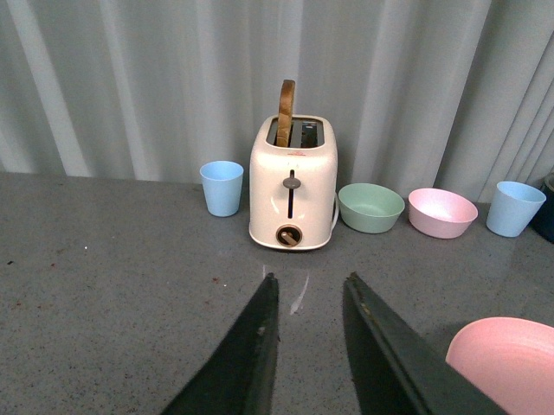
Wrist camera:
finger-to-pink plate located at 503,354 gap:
427 mm
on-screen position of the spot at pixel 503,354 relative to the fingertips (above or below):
below
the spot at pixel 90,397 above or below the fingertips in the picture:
below
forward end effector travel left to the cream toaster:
353 mm
